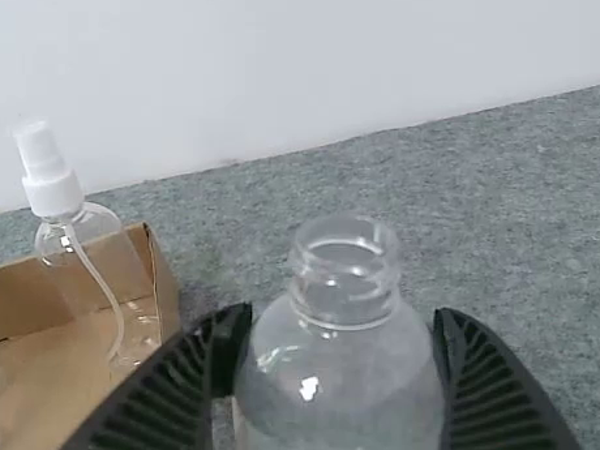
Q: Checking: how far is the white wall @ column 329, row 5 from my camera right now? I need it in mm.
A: About 424 mm from the camera.
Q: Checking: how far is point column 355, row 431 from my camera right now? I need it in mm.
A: About 116 mm from the camera.
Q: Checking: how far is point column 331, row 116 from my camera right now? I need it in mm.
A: About 479 mm from the camera.
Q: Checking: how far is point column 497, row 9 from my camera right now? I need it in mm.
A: About 447 mm from the camera.
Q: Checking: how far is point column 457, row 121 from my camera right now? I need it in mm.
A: About 461 mm from the camera.
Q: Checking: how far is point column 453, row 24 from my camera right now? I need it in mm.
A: About 448 mm from the camera.
